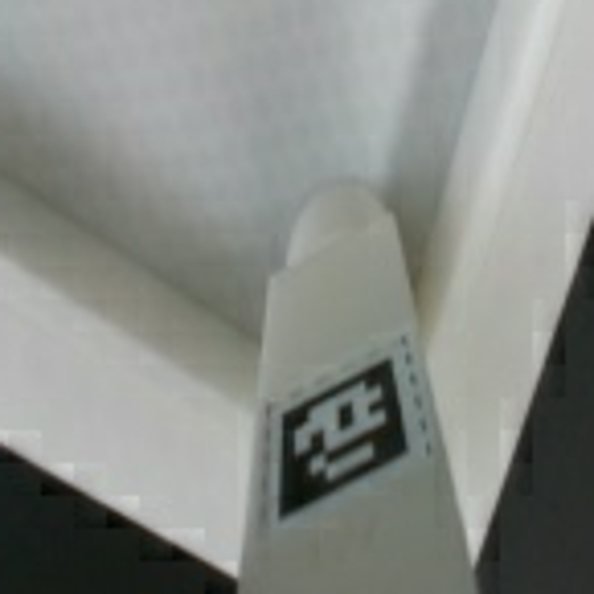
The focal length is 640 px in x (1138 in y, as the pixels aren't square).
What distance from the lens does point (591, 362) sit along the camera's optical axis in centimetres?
19.0

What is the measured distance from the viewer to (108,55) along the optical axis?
0.570ft

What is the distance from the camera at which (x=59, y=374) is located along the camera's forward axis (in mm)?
164

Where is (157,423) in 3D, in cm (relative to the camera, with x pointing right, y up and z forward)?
(-3.5, -1.8, 16.7)

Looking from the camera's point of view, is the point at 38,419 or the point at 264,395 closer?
the point at 264,395

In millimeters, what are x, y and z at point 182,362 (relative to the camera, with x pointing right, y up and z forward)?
(-29, -9, 167)

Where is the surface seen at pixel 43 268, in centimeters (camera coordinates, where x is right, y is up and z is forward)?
(-6.3, 0.4, 16.7)

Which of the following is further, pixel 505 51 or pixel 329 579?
pixel 505 51

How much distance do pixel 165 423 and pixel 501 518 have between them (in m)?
0.106

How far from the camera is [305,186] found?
0.180 meters

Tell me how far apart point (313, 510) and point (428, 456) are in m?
0.017

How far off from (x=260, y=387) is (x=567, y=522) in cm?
12.5

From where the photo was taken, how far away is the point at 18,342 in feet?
0.532

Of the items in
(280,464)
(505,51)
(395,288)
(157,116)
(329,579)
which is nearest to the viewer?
(329,579)

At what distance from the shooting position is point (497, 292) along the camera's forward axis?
0.519ft

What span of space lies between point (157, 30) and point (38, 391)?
0.059 metres

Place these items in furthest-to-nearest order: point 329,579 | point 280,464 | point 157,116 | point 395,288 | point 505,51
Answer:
point 157,116 > point 505,51 > point 395,288 > point 280,464 > point 329,579

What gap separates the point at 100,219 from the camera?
0.597 ft

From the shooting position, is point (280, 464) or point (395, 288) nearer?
point (280, 464)

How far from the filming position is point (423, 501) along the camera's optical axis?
88mm

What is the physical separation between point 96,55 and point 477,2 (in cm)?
10.0

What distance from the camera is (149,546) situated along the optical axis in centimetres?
20.5

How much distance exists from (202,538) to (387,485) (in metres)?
0.090
